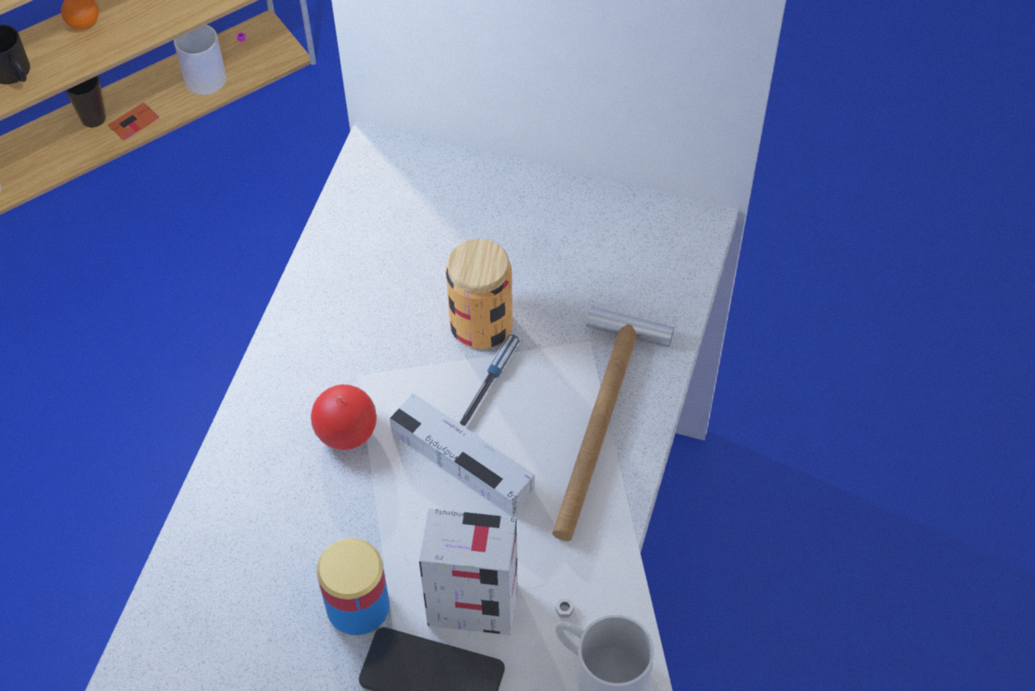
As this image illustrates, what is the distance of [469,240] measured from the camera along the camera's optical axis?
6.528 feet

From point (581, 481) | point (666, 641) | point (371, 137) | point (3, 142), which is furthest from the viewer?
point (3, 142)

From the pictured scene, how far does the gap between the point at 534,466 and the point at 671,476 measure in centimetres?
74.6

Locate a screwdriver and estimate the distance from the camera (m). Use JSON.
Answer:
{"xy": [493, 373], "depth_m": 2.029}

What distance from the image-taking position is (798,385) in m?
2.77

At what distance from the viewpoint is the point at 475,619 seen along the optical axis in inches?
71.80

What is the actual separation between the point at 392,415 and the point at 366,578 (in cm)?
26.0

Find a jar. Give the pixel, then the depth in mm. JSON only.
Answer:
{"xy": [479, 293], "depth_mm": 1962}

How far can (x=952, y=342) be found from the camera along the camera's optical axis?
2.82 metres

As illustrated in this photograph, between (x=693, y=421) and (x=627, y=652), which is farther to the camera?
(x=693, y=421)

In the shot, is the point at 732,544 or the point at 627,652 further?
the point at 732,544

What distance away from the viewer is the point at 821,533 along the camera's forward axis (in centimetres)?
261.6

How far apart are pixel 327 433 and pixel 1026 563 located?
1.26 m

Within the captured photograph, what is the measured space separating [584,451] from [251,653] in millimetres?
460

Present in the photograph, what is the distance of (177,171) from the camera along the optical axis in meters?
3.04

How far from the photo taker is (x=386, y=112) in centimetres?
224.5

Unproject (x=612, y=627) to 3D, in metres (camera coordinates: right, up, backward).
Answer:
(0.106, -0.315, -1.790)

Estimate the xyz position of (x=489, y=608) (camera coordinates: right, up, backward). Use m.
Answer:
(-0.031, -0.294, -1.794)

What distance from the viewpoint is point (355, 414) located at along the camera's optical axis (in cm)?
193.4
